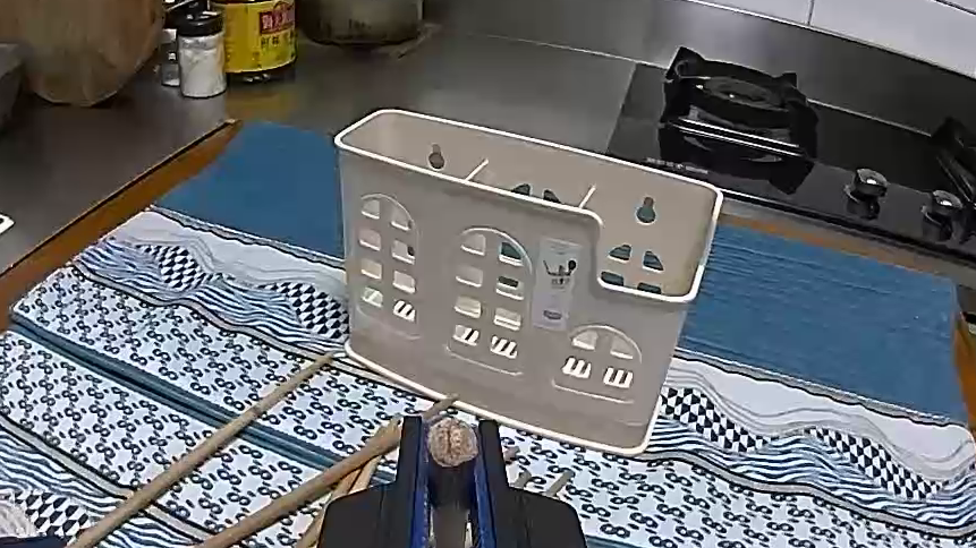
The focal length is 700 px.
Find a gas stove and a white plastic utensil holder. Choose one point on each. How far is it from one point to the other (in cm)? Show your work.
Gas stove: at (967, 217), depth ~ 69.1 cm
White plastic utensil holder: at (527, 279), depth ~ 33.5 cm
Gap in the image plane ~ 62.4 cm
Depth gap = 69.1 - 33.5 = 35.6 cm
Total distance = sqrt(gap in the image plane**2 + depth gap**2) = sqrt(62.4**2 + 35.6**2) = 71.8 cm
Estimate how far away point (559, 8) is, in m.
1.09
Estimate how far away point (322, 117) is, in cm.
81.6
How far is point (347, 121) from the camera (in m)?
0.81
